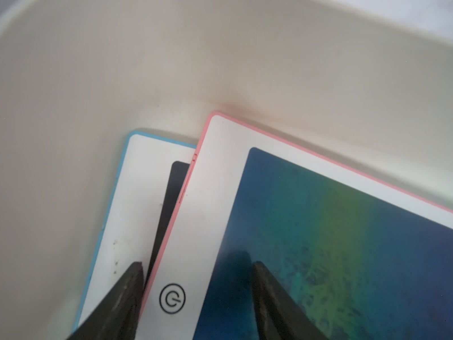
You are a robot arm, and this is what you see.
From the hand's current position, the pink-framed writing tablet at (223,206) is to the right.
The forward distance from the fingertips along the gripper's axis to the pink-framed writing tablet at (223,206) is 19 millimetres.
In the end effector frame, the vertical misalignment between the approach axis and the pink-framed writing tablet at (223,206) is 24 millimetres up.
